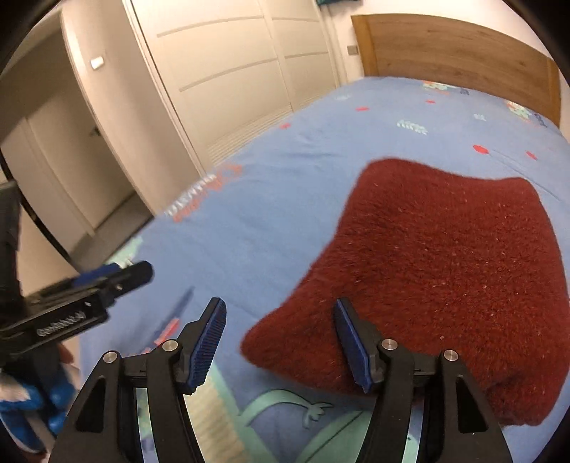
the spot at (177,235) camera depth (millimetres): 319
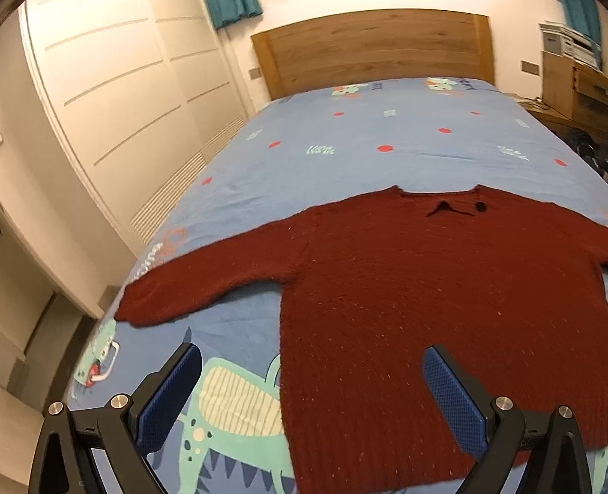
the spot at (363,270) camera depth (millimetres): 352
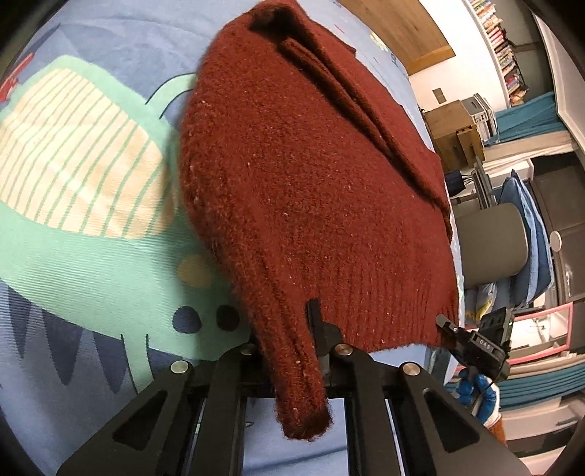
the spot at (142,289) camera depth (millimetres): 99
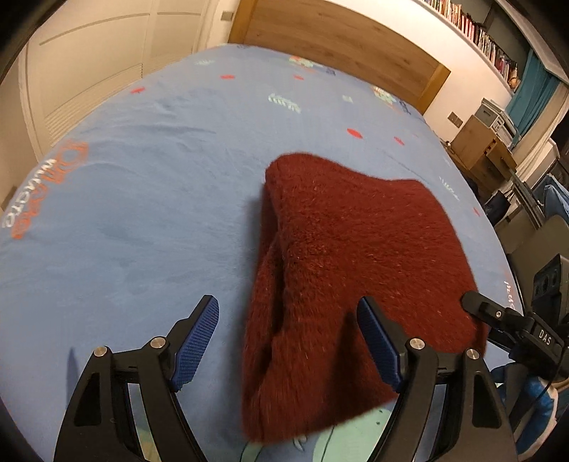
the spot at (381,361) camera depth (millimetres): 80
